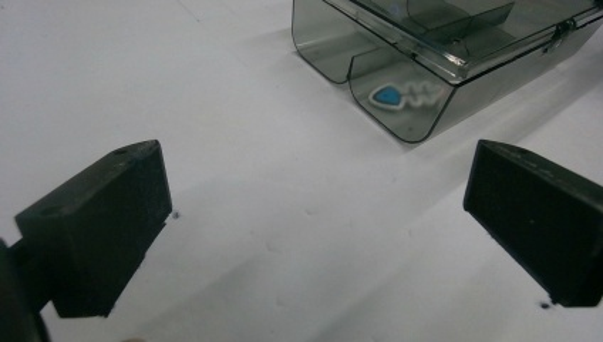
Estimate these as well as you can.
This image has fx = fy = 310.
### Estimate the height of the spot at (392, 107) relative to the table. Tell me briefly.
The spot at (392, 107) is 1.5 cm above the table.

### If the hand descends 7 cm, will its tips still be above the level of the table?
No

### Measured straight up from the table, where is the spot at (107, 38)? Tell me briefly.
Relative to the table, the height of the spot at (107, 38) is 0.0 cm.

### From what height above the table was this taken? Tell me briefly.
The camera is 11.9 cm above the table.

